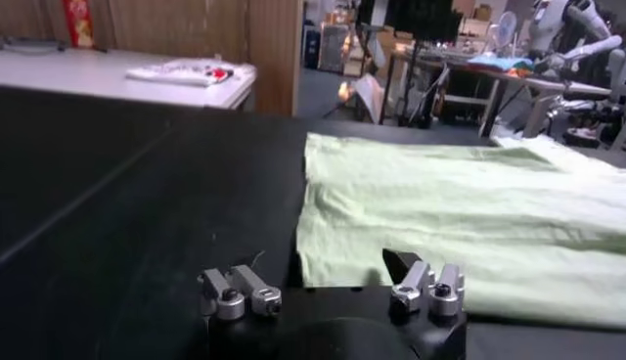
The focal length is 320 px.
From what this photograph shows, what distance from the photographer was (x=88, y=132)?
1.415 ft

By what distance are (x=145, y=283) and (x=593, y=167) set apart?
0.63 metres

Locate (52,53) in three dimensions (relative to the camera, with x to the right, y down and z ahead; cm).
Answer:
(-74.0, -36.1, 90.2)

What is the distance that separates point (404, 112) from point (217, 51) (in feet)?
4.59

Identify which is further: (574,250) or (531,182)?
(531,182)

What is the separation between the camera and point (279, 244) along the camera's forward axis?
10.49 inches

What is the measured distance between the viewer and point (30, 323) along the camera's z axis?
18.1 cm

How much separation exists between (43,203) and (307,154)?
0.28m

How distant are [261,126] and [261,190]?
0.20m

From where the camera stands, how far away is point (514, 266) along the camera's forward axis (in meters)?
0.27

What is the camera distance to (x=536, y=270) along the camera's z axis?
26.8 centimetres

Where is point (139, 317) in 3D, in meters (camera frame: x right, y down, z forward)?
(-0.104, 0.082, 0.191)

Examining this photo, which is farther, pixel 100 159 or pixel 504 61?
pixel 504 61

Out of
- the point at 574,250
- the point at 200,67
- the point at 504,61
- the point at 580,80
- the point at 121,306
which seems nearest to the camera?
the point at 121,306

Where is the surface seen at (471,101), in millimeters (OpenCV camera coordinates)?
(1775, -890, 3577)

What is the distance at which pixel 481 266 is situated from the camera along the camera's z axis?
26.4 centimetres

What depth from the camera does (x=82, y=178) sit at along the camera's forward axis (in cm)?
32.5

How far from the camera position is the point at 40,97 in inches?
21.25

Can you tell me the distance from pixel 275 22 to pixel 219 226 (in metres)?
0.93

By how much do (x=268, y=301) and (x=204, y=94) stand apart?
2.070ft

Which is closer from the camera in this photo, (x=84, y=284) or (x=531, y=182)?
(x=84, y=284)

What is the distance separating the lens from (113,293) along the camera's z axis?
0.20 m

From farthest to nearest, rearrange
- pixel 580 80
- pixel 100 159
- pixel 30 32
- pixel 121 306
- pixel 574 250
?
pixel 580 80, pixel 30 32, pixel 100 159, pixel 574 250, pixel 121 306
